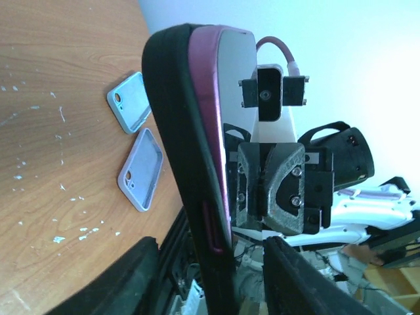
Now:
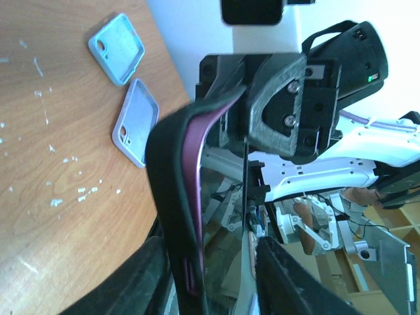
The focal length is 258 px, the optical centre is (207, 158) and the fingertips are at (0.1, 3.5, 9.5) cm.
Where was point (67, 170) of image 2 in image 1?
[73, 208]
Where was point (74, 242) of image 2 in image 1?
[69, 281]
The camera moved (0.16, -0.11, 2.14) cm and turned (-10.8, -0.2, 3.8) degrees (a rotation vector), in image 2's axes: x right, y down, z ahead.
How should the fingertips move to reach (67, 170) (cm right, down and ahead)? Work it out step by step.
In image 1: (73, 208)
Lens distortion: small
With the camera's turn undone = (73, 208) rotated by (10.8, 0.2, -3.8) degrees = (79, 167)
Parallax in x = 79 - 67 = 12 px
Pixels from centre = 79 - 207 = -128 px
Depth = (focal length × move right - pixels from centre × move ahead) / parallax = (258 × 0.16 - (-128) × 2.14) / 12 = (41.28 - (-273.92)) / 12 = 315.2 / 12 = 26.3 cm
Right of the camera ≈ -14.5 cm
Down from the camera ≈ 1.2 cm
From the fingertips = (right, down, depth) - fingertips = (-14.5, 1.2, 26.3) - (0.1, 3.5, 9.5) = (-14.6, -2.3, 16.8) cm
Between the fingers? no
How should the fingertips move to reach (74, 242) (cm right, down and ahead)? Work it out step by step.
In image 1: (69, 281)
Lens distortion: small
With the camera's turn undone = (69, 281) rotated by (10.8, 0.2, -3.8) degrees = (86, 233)
Parallax in x = 86 - 74 = 12 px
Pixels from centre = 86 - 207 = -121 px
Depth = (focal length × move right - pixels from centre × move ahead) / parallax = (258 × 0.16 - (-121) × 2.14) / 12 = (41.28 - (-258.94)) / 12 = 300.22 / 12 = 25.0 cm
Right of the camera ≈ -13.1 cm
Down from the camera ≈ 8.3 cm
From the fingertips = (right, down, depth) - fingertips = (-13.1, 8.3, 25.0) - (0.1, 3.5, 9.5) = (-13.2, 4.8, 15.5) cm
Between the fingers? no
